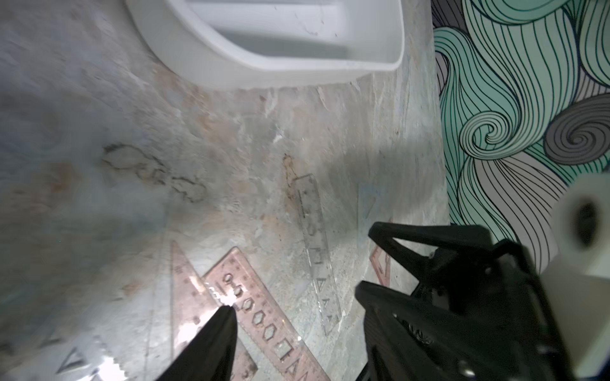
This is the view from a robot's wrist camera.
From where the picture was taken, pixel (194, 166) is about 5.6 in away.
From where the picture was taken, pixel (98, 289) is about 4.3 in away.
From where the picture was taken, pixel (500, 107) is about 20.0 in away.
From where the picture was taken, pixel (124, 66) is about 4.7 in away.
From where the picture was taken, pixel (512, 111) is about 19.6 in away.
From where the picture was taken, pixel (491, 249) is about 6.0 in away.
